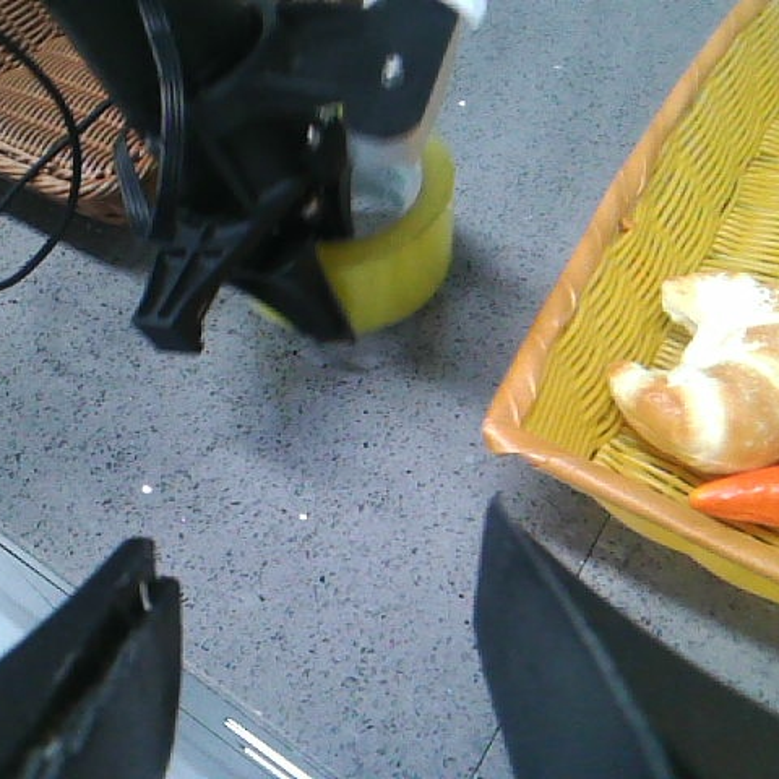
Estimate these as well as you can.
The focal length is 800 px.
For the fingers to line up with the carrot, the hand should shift 17.1 cm right.
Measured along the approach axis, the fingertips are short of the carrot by 16.7 cm.
